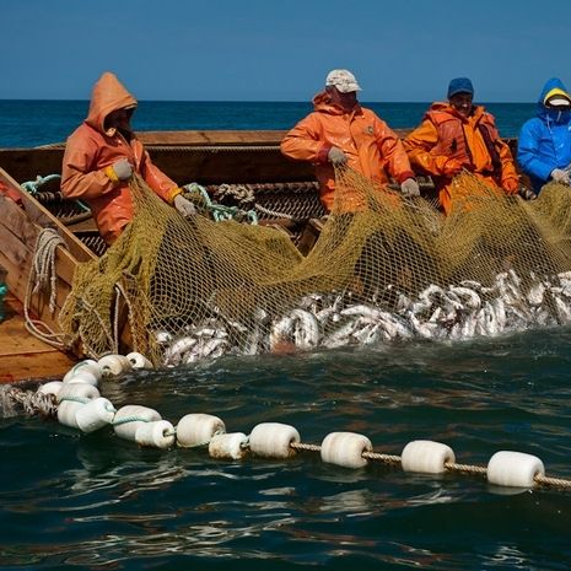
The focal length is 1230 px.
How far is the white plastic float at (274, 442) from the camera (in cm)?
732.4
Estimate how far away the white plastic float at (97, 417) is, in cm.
778.1
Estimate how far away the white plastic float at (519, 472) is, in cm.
668.8
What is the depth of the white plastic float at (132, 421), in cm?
772.7
